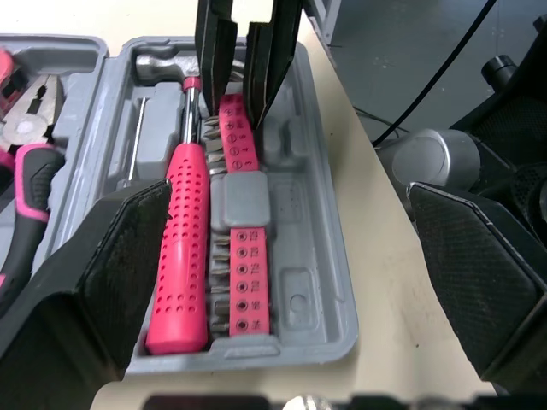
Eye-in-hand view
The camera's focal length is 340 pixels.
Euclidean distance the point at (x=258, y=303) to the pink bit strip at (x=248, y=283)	0.9 cm
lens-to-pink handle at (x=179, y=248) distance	14.1 cm
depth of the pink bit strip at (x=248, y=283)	13.7 cm
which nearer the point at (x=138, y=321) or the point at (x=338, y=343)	the point at (x=138, y=321)
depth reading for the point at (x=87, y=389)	6.2 cm
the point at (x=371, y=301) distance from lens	16.5 cm
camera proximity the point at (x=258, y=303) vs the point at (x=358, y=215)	the point at (x=258, y=303)
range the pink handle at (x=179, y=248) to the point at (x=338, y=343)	7.4 cm
